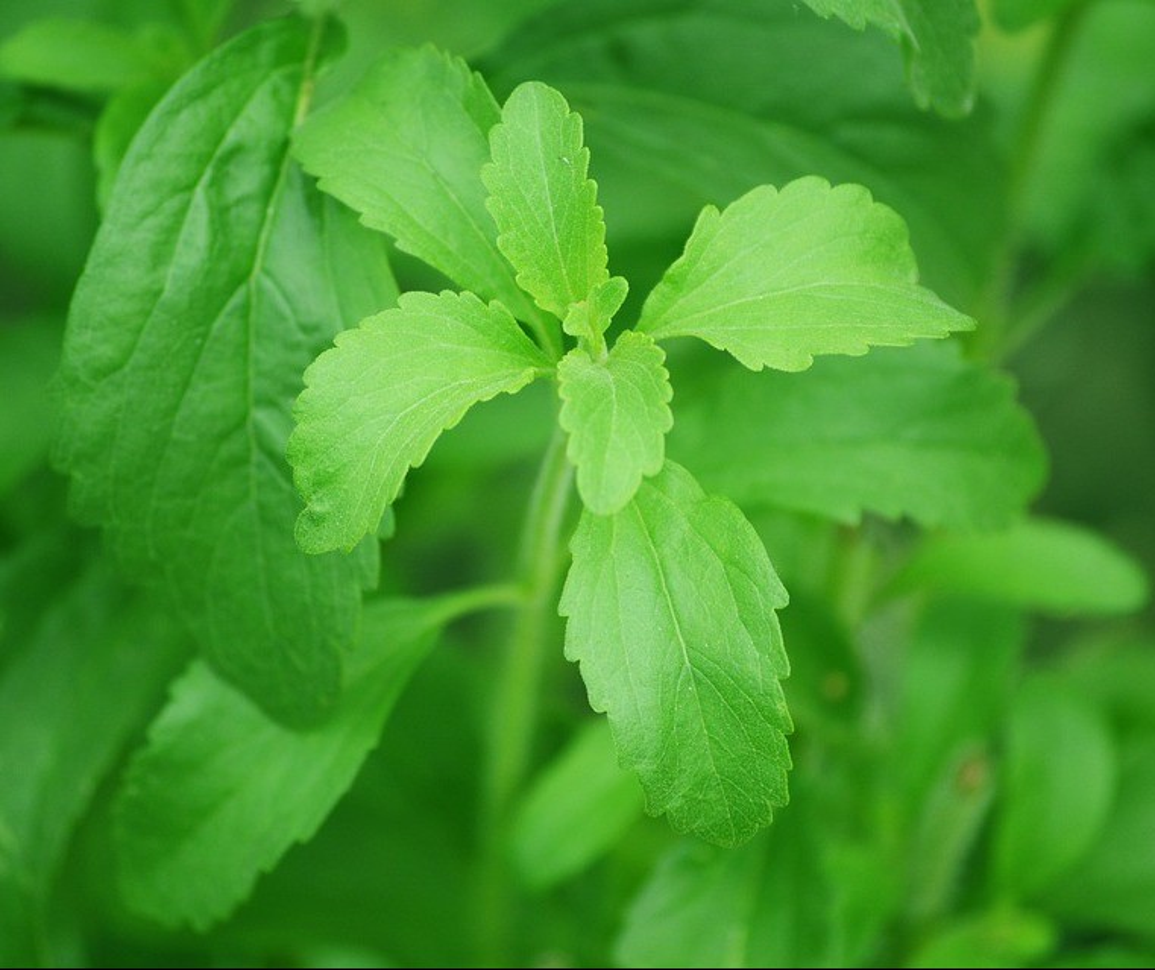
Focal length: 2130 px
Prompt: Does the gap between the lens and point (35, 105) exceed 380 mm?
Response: No.

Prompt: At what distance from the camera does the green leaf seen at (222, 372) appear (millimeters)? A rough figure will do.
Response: 195 mm.

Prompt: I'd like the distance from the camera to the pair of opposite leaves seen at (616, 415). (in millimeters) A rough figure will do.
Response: 173 mm.

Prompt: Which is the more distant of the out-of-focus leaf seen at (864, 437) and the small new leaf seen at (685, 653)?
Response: The out-of-focus leaf.

